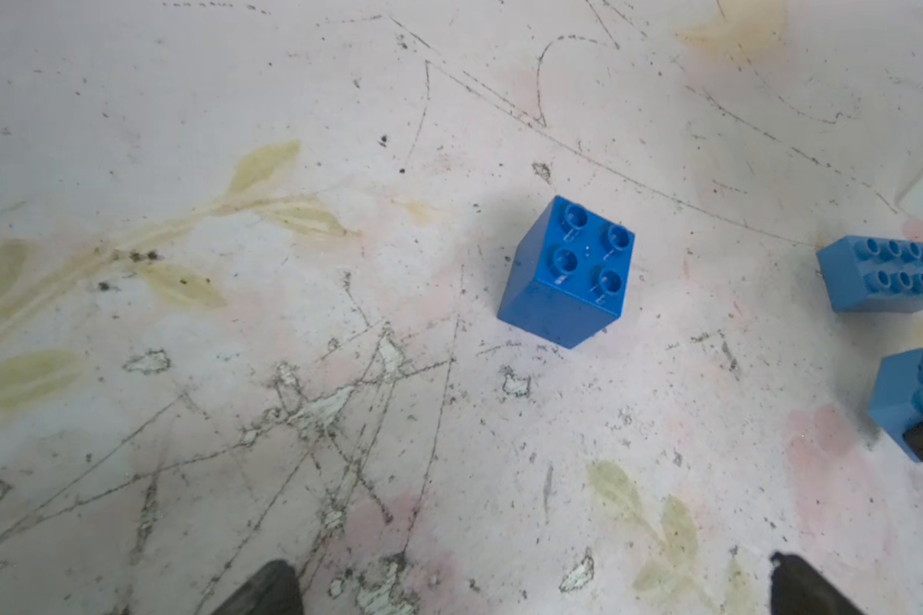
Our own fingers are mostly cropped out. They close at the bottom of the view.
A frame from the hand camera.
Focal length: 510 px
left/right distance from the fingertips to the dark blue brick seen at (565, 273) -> 9 mm right
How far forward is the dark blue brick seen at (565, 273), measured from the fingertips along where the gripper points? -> 82 mm
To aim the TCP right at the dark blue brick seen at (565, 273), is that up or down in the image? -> up
